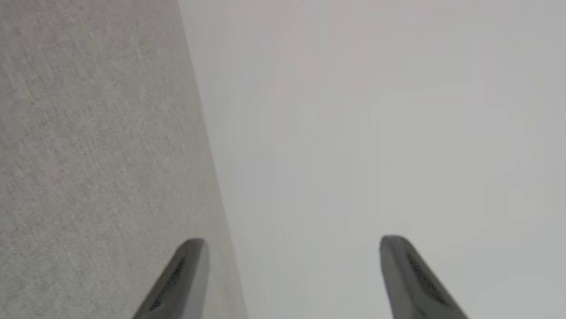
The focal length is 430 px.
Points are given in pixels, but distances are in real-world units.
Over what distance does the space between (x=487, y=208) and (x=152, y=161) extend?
514 mm

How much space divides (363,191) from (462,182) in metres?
0.142

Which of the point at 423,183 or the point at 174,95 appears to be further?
the point at 423,183

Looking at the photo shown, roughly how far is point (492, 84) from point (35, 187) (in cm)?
52.8

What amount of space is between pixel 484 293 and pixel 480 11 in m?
0.427

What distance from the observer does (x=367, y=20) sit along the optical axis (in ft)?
1.730

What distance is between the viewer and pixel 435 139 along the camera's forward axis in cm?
59.0

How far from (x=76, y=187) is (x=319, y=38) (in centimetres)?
40.4

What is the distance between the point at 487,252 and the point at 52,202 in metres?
0.628

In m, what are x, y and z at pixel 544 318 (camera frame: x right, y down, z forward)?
(0.423, 0.257, 0.663)

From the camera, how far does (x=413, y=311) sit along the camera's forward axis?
7.7 centimetres

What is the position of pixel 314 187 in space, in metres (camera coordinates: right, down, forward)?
(0.049, 0.043, 0.654)

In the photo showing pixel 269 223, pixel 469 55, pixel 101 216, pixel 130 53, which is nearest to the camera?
pixel 101 216

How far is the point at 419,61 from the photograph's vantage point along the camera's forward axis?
0.543 meters

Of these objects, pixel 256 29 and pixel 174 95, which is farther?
pixel 256 29

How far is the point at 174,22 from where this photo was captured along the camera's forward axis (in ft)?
1.237

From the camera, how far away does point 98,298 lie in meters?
0.217

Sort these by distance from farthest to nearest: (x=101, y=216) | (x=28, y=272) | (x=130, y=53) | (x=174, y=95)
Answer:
1. (x=174, y=95)
2. (x=130, y=53)
3. (x=101, y=216)
4. (x=28, y=272)

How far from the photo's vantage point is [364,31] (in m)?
0.534

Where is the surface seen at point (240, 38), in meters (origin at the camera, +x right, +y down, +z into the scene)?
(-0.053, -0.153, 0.563)

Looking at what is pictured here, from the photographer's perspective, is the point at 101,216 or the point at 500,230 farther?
the point at 500,230

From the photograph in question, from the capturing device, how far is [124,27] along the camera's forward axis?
266 millimetres

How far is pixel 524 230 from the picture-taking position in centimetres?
61.5
